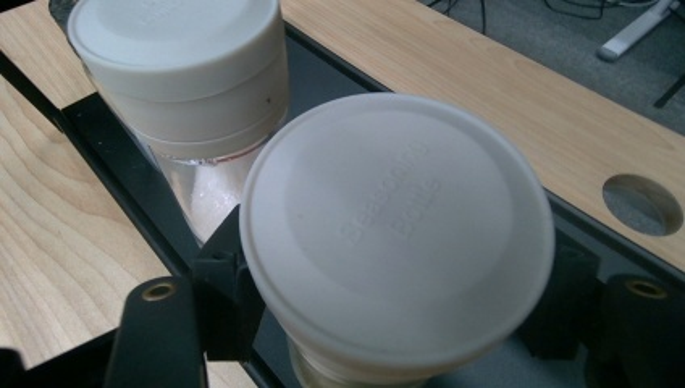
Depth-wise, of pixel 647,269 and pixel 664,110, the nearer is pixel 647,269.
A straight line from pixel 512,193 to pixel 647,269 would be 21 cm long.
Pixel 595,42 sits 142 cm from the camera.
